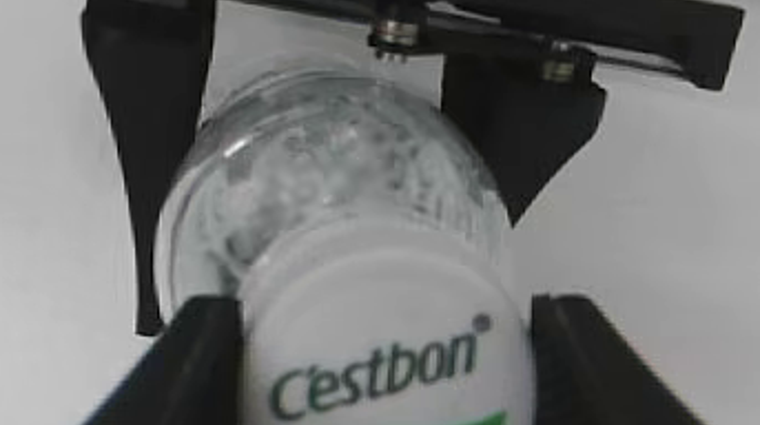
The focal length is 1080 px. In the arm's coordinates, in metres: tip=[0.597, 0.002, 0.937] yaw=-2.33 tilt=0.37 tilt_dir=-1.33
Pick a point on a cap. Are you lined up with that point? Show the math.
Cap: pixel (388, 406)
Spot straight below the gripper: (390, 382)
Error right in the image ≈ -0.003 m
Error up in the image ≈ 0.002 m
Image right, in the arm's axes = (cos(yaw), sin(yaw)) = (cos(-2.33), sin(-2.33)) = (-0.688, -0.725)
Image up, in the arm's axes = (-sin(yaw), cos(yaw)) = (0.725, -0.688)
Move = error right · image right + error up · image up = -0.003 · (-0.688, -0.725) + 0.002 · (0.725, -0.688) = (0.004, 0.001) m
Target = tip + move = (0.597, 0.002) + (0.004, 0.001) = (0.601, 0.003) m
Length of the move = √(0.004² + 0.001²) = 0.004 m
Lined up (within 0.02 m)? 0.004 < 0.02, so yes
